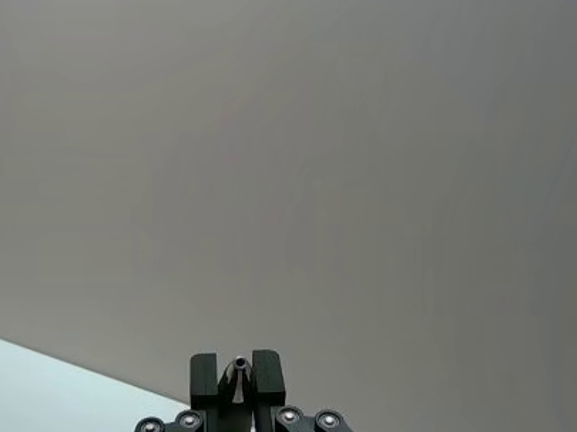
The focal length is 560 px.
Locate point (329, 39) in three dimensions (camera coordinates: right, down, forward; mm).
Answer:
(31, -137, 437)

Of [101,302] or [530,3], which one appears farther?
[101,302]

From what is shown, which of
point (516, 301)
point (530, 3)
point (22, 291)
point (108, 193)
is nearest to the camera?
point (530, 3)

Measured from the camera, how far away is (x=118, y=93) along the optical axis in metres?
0.515

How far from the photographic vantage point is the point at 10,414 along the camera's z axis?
1.671ft

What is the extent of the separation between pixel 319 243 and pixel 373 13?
186 mm

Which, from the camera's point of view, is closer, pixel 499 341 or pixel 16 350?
pixel 499 341

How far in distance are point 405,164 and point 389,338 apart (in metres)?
0.145

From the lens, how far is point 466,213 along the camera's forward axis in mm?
432

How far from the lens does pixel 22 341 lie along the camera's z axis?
2.077 ft

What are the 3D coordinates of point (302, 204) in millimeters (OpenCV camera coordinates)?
(11, -10, 478)

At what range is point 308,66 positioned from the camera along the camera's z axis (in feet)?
1.470

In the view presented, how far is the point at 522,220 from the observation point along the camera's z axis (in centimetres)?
41.9

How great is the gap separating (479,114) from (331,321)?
206 mm

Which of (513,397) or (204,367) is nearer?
(204,367)

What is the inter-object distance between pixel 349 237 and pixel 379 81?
12.6 centimetres

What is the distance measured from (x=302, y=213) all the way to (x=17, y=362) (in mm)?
374

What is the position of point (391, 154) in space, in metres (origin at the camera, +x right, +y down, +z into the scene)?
(0.078, -0.047, 0.442)

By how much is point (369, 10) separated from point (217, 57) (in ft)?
0.433

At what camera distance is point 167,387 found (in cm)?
57.6

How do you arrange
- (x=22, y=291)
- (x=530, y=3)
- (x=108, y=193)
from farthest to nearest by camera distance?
(x=22, y=291) > (x=108, y=193) > (x=530, y=3)

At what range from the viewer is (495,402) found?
1.497ft

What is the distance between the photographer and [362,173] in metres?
0.453
